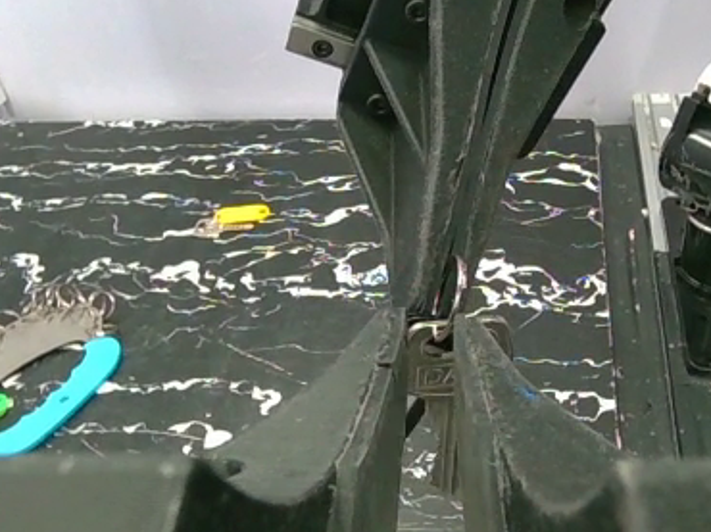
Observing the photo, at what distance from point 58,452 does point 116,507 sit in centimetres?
52.7

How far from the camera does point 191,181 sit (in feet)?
2.496

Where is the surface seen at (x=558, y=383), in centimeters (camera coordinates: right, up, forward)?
(13.6, -7.9, 49.6)

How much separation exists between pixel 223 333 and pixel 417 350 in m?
0.439

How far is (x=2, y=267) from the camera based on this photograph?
2.259ft

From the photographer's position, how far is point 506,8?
159mm

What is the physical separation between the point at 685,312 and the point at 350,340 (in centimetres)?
24.3

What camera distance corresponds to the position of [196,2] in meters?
0.812

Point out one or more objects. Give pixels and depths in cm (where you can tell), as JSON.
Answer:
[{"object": "small yellow tag", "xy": [241, 216], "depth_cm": 69.8}, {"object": "bright blue band", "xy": [58, 398]}]

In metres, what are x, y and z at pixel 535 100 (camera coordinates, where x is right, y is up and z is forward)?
(0.040, 0.037, 0.163)

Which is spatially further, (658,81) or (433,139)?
(658,81)

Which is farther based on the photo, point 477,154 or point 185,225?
point 185,225

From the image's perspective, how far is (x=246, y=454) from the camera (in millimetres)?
79

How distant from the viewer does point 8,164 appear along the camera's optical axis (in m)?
0.839

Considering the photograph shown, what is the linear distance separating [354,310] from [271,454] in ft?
1.646

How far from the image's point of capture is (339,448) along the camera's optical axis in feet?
0.265

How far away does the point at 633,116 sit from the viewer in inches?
29.96
